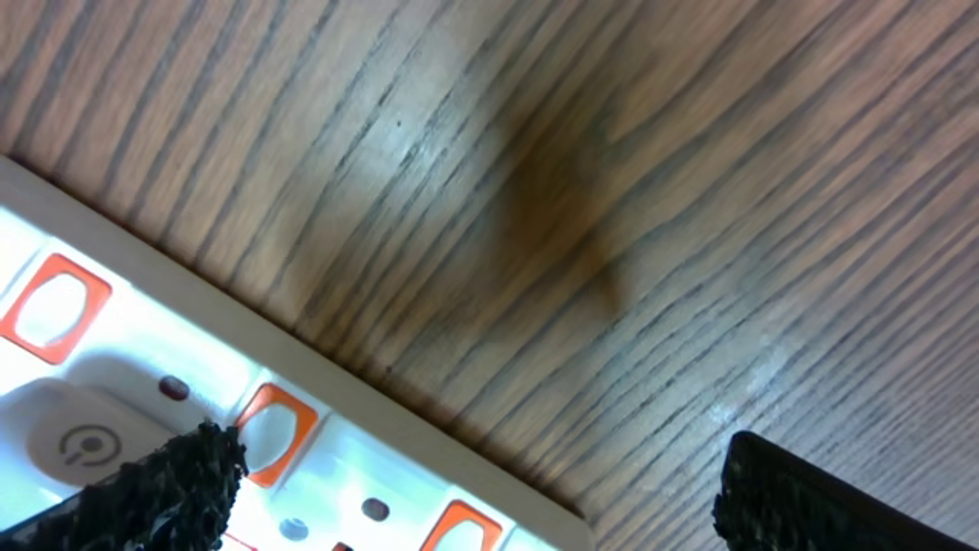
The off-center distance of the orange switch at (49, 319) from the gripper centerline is 3.8 inches left.
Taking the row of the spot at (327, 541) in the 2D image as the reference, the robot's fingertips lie above it.
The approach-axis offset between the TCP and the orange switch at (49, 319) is 0.8 inches.
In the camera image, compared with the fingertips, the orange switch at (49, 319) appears higher.
